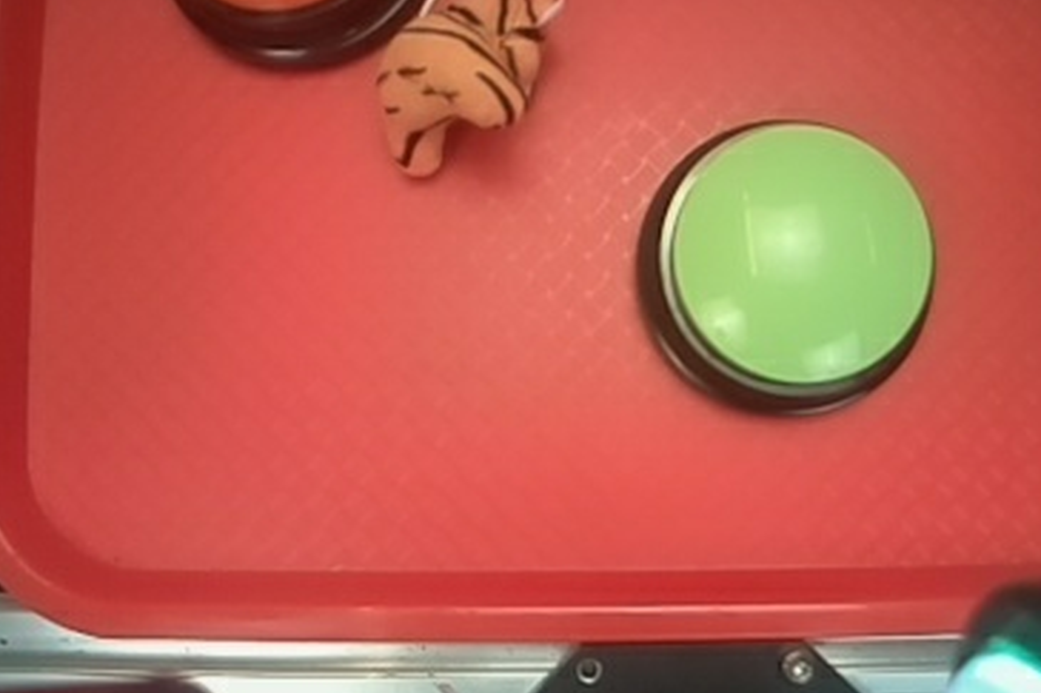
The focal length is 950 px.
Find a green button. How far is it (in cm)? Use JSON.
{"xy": [794, 255], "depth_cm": 25.0}
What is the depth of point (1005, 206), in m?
0.285
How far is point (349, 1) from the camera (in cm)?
26.4
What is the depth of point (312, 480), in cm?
27.9
